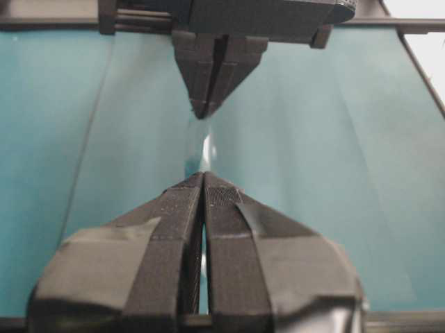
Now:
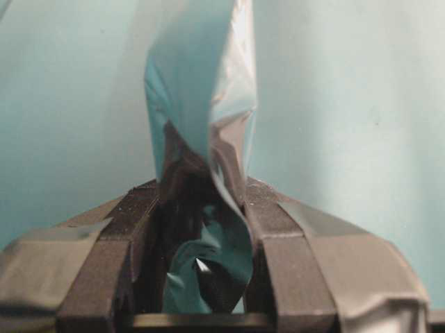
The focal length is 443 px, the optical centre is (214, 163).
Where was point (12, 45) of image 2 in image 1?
[121, 175]
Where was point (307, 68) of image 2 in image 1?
[244, 175]
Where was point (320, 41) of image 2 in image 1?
[251, 163]
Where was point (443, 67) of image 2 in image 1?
[304, 170]
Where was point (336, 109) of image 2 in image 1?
[256, 191]
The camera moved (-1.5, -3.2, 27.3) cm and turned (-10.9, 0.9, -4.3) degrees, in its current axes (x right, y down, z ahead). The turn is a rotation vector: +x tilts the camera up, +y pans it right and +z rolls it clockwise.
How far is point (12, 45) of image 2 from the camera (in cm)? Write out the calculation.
Match in image 1: (121, 175)
Lens distortion: small
Without the rotation = (121, 175) rotated by (10.9, -0.9, 4.3) degrees = (115, 83)
Parallax in x = 115 − 12 = 103 px
Pixels from centre = 115 − 214 = -99 px
Depth = (focal length × move right − pixels from centre × move ahead) / parallax = (443 × (-1.5) − (-99) × 27.3) / 103 = (-664.5 − (-2702.7)) / 103 = 2038.2 / 103 = 19.8 cm
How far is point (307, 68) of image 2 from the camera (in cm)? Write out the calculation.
Match in image 1: (244, 175)
Lens distortion: small
Without the rotation = (244, 175) rotated by (10.9, -0.9, 4.3) degrees = (240, 92)
Parallax in x = 240 − 307 = -67 px
Pixels from centre = 240 − 214 = 26 px
Depth = (focal length × move right − pixels from centre × move ahead) / parallax = (443 × (-1.5) − 26 × 27.3) / (-67) = (-664.5 − 709.8) / (-67) = -1374.3 / (-67) = 20.5 cm
